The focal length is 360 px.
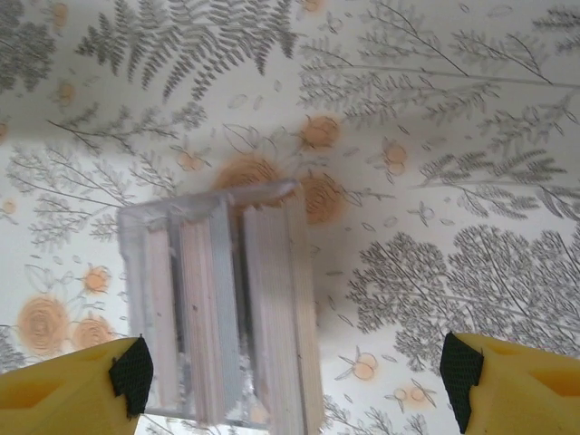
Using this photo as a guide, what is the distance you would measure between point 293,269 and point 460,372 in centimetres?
6.2

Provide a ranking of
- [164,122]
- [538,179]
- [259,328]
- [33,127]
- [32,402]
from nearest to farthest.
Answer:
[32,402], [259,328], [538,179], [164,122], [33,127]

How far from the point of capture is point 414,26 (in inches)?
7.78

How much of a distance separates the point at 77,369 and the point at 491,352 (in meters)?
0.088

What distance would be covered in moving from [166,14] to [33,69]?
109mm

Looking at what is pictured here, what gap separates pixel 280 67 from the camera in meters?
0.213

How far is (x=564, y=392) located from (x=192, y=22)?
0.255 metres

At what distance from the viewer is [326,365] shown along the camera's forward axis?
20.0 cm

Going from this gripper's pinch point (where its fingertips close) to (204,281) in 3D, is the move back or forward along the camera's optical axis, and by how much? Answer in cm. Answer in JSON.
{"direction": "forward", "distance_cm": 5.3}

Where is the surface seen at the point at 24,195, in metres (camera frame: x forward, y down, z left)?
(0.251, -0.016, 0.192)

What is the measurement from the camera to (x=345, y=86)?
204 millimetres

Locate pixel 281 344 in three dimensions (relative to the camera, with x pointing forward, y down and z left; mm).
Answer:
(128, 46, 4)

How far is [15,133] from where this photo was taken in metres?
0.255

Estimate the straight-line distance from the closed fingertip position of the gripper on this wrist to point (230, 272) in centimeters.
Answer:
5.7

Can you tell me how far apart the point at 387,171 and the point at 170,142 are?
13.6 centimetres

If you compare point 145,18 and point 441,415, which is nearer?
point 441,415

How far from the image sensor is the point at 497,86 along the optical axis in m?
0.187

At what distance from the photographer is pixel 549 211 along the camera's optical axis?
17.9 cm

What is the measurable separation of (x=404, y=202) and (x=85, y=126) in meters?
0.217

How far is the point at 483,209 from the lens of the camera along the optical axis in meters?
0.186

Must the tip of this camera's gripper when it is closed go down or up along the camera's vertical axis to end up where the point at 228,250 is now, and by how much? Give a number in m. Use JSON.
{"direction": "up", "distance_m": 0.022}

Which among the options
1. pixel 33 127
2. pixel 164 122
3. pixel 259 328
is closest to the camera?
pixel 259 328

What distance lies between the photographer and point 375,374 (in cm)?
19.4

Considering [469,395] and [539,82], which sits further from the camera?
[539,82]

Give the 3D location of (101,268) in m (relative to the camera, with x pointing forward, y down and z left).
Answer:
(0.234, 0.034, 0.128)

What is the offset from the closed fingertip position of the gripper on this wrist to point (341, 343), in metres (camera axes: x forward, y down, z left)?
(0.105, 0.036, -0.026)
